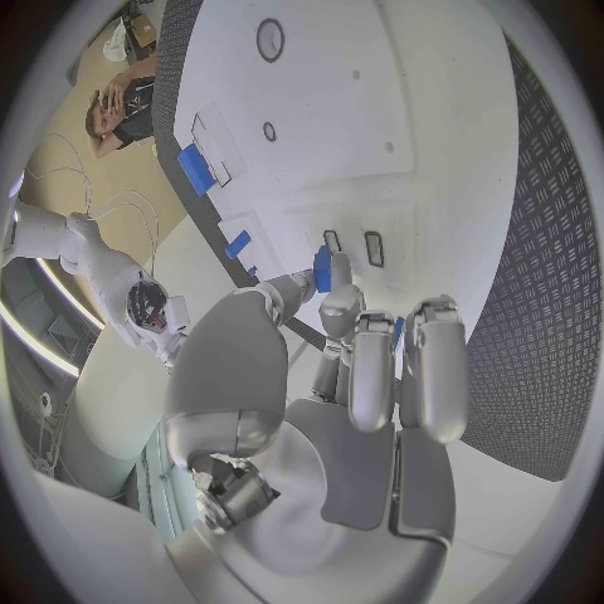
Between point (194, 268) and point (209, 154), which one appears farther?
point (194, 268)

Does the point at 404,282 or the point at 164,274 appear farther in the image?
the point at 164,274

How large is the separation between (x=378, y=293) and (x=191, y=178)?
262 mm

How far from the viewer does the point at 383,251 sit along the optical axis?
4.13 inches

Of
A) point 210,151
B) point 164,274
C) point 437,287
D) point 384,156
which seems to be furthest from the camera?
point 164,274

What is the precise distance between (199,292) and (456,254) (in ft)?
5.436

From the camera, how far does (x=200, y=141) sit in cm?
13.5

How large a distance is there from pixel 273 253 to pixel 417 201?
18.9cm

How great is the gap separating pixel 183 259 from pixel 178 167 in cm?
114.7

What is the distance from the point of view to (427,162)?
0.057 metres

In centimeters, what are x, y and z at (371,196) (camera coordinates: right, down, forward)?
(3.9, -5.1, 8.9)

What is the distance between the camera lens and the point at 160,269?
110.2 centimetres

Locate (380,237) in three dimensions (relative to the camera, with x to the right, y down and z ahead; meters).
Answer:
(0.048, -0.035, 0.100)

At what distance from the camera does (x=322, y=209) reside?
0.120 meters

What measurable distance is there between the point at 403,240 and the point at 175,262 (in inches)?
62.75

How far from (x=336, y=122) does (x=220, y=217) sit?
0.972 feet

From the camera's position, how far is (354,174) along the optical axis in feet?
0.272

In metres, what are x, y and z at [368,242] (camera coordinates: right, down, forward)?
(0.042, -0.034, 0.109)

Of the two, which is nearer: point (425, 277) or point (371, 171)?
point (371, 171)

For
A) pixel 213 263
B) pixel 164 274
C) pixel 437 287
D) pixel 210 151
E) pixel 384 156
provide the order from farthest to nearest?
1. pixel 213 263
2. pixel 164 274
3. pixel 210 151
4. pixel 437 287
5. pixel 384 156

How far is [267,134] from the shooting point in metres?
0.100

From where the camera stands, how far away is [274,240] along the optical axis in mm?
209

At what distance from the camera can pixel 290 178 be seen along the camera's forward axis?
11.6cm
